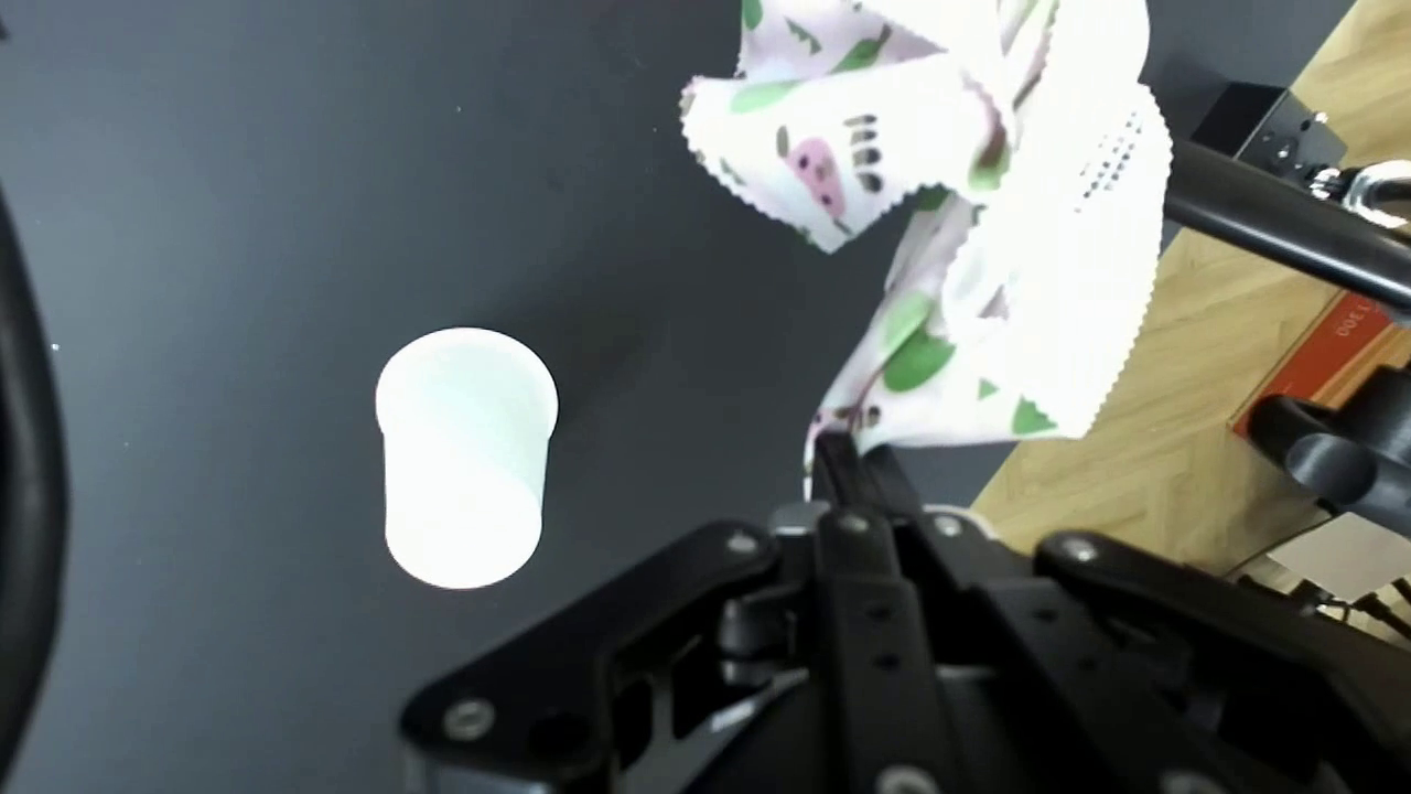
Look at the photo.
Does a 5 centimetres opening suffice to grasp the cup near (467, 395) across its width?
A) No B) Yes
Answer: A)
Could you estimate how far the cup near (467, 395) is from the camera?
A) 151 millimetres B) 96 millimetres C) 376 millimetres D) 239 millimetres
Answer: C)
